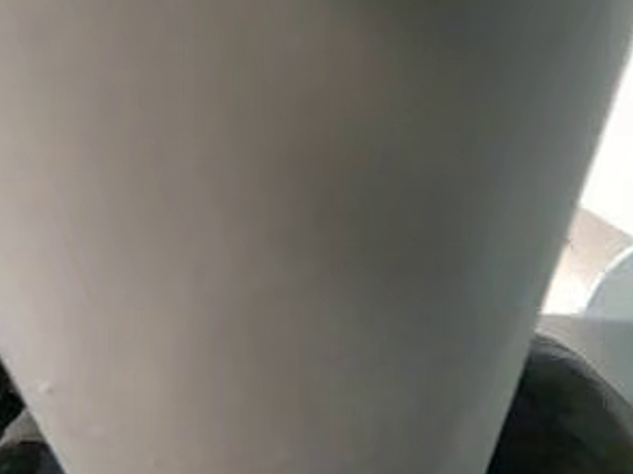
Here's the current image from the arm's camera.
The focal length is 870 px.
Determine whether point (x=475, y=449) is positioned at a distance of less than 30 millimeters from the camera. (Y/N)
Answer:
N
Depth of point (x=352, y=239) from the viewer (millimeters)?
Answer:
51 millimeters from the camera.
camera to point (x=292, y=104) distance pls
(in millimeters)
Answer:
44 millimeters, roughly.
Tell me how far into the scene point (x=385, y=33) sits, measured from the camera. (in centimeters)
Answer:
About 4.2 centimeters.
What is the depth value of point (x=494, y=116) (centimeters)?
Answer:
I'd estimate 4.8 centimeters.
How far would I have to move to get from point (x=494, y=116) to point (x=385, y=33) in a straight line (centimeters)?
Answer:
Approximately 0.9 centimeters.
